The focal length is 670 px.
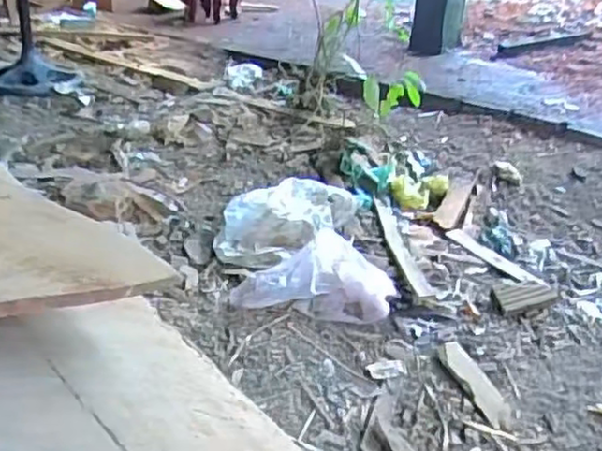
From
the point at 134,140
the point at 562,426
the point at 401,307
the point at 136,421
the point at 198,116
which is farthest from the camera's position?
the point at 198,116

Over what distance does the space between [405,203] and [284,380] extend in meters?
0.773

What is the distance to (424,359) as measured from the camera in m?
1.223

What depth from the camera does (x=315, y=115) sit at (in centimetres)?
217.9

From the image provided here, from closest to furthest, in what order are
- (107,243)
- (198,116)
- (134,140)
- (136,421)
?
1. (136,421)
2. (107,243)
3. (134,140)
4. (198,116)

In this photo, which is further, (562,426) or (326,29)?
(326,29)

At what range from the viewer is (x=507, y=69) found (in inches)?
101.41

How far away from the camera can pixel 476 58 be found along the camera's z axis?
2.724 m

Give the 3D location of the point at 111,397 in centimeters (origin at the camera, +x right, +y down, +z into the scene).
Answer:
(-23.5, 21.4, 82.2)

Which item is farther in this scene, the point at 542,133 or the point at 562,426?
the point at 542,133

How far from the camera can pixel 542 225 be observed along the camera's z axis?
5.622 ft

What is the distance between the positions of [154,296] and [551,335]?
788mm

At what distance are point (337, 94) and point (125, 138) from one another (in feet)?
2.334

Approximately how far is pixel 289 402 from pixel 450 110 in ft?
4.724

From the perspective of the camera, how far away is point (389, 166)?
190.4cm

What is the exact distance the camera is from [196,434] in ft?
2.813

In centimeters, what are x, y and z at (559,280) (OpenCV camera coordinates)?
(57.6, 12.2, 151.5)

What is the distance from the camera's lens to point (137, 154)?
1958 mm

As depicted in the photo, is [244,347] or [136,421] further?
[244,347]

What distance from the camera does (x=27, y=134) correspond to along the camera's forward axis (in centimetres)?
208.5

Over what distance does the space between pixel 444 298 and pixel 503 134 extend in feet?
2.913

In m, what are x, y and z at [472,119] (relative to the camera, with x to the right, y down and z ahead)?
(0.553, -0.344, 2.183)

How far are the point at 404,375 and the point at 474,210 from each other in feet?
2.335
